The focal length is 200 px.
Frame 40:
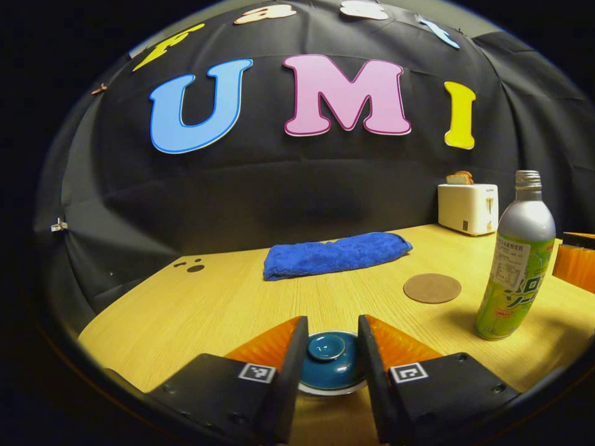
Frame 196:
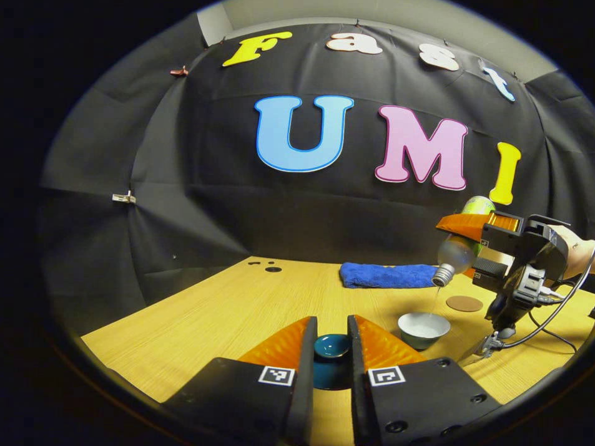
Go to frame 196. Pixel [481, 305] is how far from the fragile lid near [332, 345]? They're about 17.4 inches apart.
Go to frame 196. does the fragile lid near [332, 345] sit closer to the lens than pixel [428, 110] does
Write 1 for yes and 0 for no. 1
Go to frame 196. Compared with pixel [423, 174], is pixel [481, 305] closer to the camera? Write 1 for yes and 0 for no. 1
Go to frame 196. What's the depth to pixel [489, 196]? Estimated at 20.4 inches.
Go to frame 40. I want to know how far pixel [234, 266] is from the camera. Estimated at 19.1 inches.
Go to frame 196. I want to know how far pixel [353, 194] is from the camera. The camera is 24.6 inches from pixel [353, 194].
